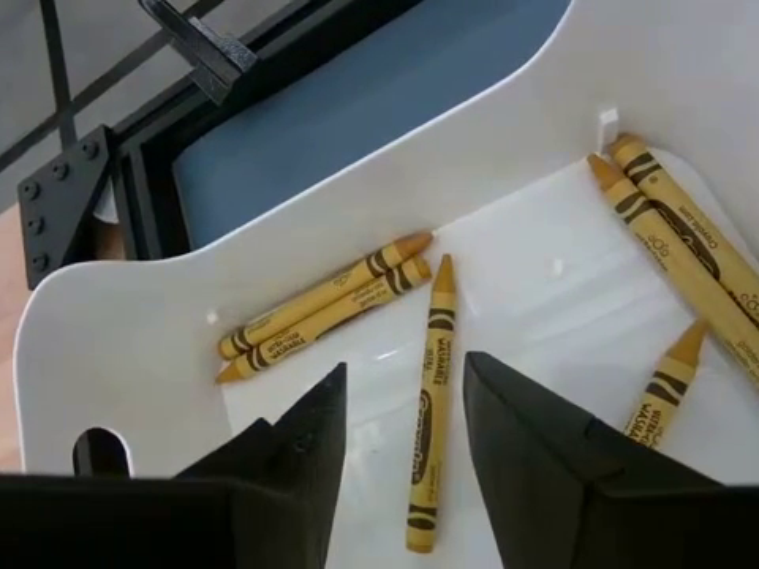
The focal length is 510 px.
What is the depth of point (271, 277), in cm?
17.6
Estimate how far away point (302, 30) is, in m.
0.206
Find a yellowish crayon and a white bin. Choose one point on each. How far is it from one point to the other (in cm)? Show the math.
Yellowish crayon: pixel (410, 274), depth ≈ 17.2 cm
White bin: pixel (712, 71), depth ≈ 11.6 cm
Offset in the image plane ≈ 7.7 cm
Depth offset = 17.2 − 11.6 = 5.6 cm
Distance = √(offset in the image plane² + depth offset²) = √(7.7² + 5.6²) = 9.5 cm
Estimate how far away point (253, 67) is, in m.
0.208
